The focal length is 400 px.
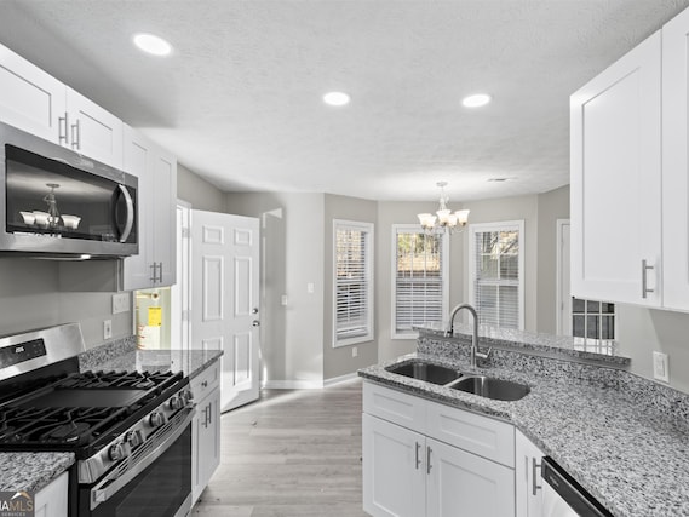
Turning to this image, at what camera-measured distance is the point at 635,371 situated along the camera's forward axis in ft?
6.09

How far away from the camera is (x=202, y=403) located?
2.48 meters

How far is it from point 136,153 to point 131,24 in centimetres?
91

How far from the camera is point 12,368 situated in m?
1.79

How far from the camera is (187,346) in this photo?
3.77m

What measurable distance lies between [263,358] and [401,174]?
2772 mm

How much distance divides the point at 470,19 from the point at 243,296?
3.56 meters

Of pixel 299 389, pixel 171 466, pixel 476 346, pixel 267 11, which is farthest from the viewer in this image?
pixel 299 389

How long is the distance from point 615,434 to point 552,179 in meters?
3.51

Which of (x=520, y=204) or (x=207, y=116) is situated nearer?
(x=207, y=116)

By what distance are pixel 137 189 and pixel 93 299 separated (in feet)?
2.63

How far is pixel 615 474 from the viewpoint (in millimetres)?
1210

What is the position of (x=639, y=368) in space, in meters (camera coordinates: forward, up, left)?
(1.83, -0.50, -1.35)

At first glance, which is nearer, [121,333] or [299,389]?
[121,333]

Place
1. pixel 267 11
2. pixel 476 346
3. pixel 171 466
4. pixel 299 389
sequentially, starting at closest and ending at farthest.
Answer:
pixel 267 11, pixel 171 466, pixel 476 346, pixel 299 389

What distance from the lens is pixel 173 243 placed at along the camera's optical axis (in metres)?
2.86

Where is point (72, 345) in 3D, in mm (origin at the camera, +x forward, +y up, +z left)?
(2172, -469, 1466)

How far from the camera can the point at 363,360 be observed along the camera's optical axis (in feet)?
18.3

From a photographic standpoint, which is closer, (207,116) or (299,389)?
(207,116)

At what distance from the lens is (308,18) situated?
153 centimetres

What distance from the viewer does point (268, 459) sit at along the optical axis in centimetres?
314

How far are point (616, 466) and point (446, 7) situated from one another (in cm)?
164

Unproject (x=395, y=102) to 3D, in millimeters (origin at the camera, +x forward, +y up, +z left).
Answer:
(2347, 909, -296)
